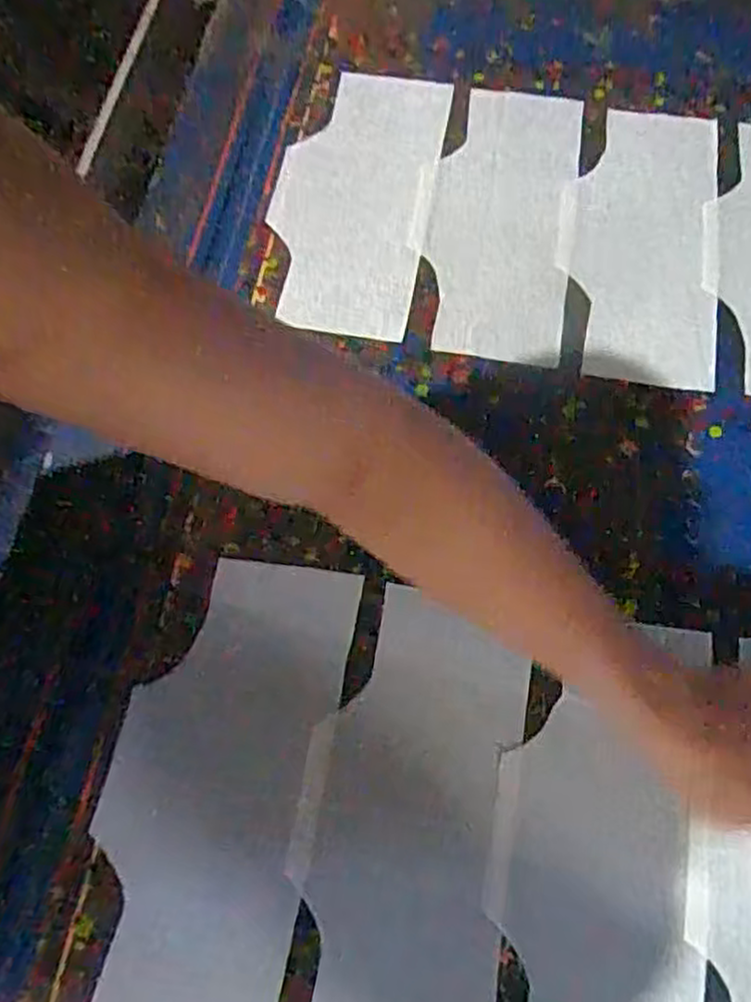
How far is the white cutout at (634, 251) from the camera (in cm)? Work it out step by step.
Edge pixels: (646, 113), (644, 384)
Actual span ≈ 23.8 cm
Span in pixels = √((646 − 644)² + (384 − 113)²) = 271 px
Focal length ≈ 730 px
Depth = focal length × actual span ÷ span in pixels = 730 × 23.8 ÷ 271 = 64.1 cm
